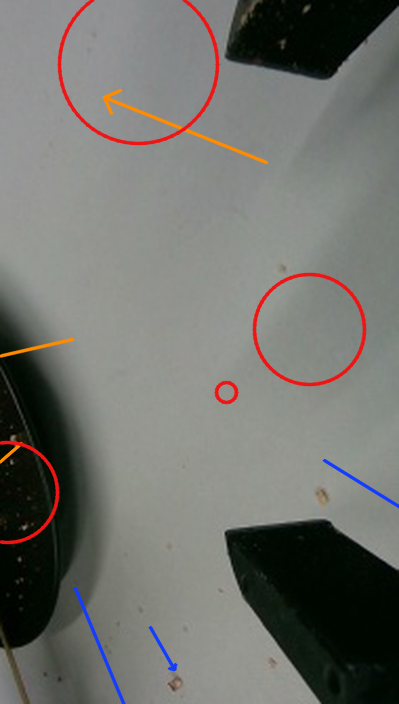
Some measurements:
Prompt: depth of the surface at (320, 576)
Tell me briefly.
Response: Depth: 7.2 centimetres.

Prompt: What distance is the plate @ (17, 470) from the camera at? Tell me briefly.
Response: Estimated at 21.5 centimetres.

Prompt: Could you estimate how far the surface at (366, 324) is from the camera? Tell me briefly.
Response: Roughly 12.0 centimetres.

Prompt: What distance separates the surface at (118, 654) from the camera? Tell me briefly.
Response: Around 22.1 centimetres.

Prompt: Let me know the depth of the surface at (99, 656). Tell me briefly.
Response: 23.1 centimetres, roughly.

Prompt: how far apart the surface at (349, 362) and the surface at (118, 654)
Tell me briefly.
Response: Roughly 19.0 centimetres.

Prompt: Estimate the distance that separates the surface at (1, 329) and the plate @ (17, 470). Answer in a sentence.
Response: My estimate is 6.7 centimetres.

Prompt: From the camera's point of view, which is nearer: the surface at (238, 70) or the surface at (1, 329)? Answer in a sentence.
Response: That's the surface at (238, 70).

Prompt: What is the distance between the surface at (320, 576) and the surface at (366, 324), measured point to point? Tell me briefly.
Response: About 6.9 centimetres, straight-line.

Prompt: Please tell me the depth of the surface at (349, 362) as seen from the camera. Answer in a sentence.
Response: It's roughly 12.5 centimetres from the lens.

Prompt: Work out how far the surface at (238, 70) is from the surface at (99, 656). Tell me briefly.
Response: Approximately 26.2 centimetres.

